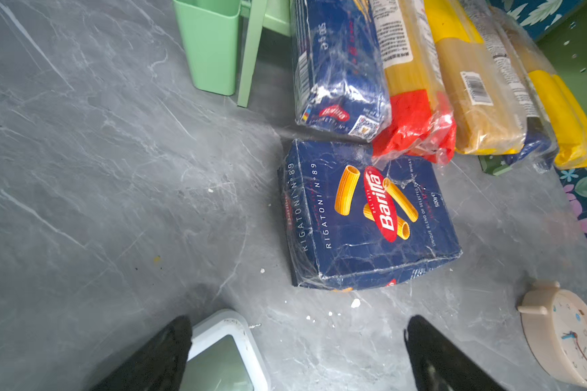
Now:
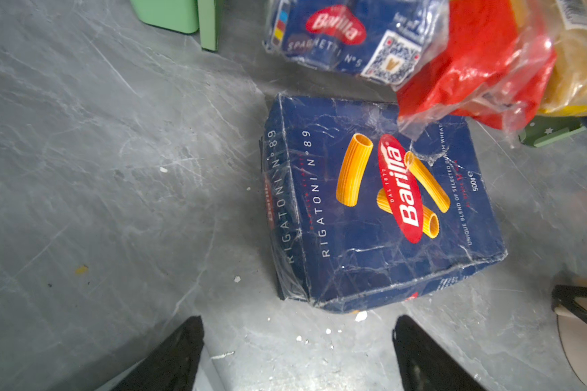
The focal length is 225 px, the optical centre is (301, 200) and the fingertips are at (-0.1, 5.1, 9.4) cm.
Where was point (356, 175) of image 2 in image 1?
[348, 194]
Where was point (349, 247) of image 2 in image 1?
[344, 243]
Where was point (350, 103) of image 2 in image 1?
[343, 145]
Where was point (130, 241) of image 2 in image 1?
[188, 240]
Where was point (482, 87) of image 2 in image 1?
[418, 141]
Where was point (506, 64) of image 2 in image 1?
[428, 129]
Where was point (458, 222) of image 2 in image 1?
[425, 229]
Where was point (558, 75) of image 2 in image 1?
[470, 131]
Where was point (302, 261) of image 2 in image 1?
[313, 249]
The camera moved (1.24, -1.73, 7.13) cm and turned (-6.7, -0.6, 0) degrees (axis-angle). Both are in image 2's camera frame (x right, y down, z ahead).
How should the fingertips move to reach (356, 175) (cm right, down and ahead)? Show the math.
Match in image 1: (348, 194)
Lens distortion: small
Corrected for the turn = (348, 194) rotated by (6.7, 0.6, 0) degrees = (351, 167)
Shift in y = 167 - 175 = -8 px, too small to triangulate
Estimated depth ~ 17.5 cm
Right of the camera = (x - centre x) * depth / focal length = (356 - 301) * 17.5 / 225 = 4.3 cm
Down from the camera = (y - centre y) * depth / focal length = (175 - 200) * 17.5 / 225 = -1.9 cm
From the fingertips = (right, down, depth) - fingertips = (4.3, -1.9, 17.5) - (-0.1, 5.1, 9.4) = (4.4, -7.0, 8.1) cm
Between the fingers? no
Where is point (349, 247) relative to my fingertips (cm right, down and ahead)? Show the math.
Match in image 1: (344, 243)
Lens distortion: small
Corrected for the turn = (344, 243) rotated by (6.7, 0.6, 0) degrees = (346, 216)
Shift in y = 216 - 247 = -31 px
Pixels from centre = 216 - 200 = 16 px
Depth = (focal length * move down - pixels from centre * move ahead) / shift = (225 * (-1.73) - 16 * 7.13) / (-31) = (-389.25 - 114.08) / (-31) = -503.33 / (-31) = 16.2 cm
Right of the camera ~ 3.5 cm
Down from the camera ~ 3.2 cm
From the fingertips = (right, down, depth) - fingertips = (3.5, 3.2, 16.2) - (-0.1, 5.1, 9.4) = (3.6, -1.9, 6.8) cm
Between the fingers? no
